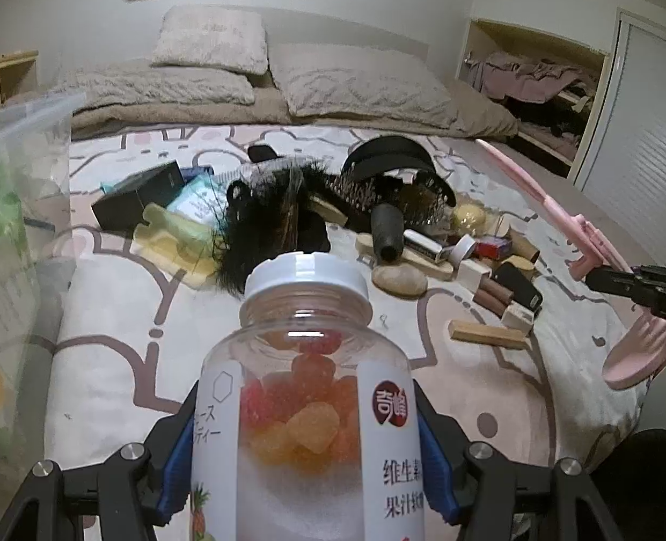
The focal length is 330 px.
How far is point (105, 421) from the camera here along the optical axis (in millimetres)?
183

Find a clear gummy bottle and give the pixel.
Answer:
(307, 416)

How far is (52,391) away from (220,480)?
0.795 feet

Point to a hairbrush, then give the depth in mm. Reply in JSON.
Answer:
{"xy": [377, 212], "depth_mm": 431}

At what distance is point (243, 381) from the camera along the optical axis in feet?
0.248

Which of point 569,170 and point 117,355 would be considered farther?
point 569,170

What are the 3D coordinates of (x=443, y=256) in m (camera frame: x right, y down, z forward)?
(0.148, -0.020, 0.426)

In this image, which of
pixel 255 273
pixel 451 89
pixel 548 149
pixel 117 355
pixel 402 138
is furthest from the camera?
pixel 451 89

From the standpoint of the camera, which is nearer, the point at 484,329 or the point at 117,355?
the point at 117,355

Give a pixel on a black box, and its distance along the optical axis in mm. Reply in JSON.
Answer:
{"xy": [140, 196], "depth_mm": 353}

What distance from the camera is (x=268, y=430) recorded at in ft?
0.218

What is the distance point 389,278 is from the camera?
0.370m

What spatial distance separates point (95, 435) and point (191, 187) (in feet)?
1.151

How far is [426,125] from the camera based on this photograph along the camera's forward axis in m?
1.078

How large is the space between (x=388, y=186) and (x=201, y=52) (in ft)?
2.677

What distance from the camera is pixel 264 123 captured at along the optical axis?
0.883 meters

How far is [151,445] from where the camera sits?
0.225 feet

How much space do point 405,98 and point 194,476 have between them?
1.213m

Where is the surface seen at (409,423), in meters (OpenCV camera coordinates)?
(0.021, 0.041, 0.081)

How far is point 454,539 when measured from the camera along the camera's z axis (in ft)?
0.535
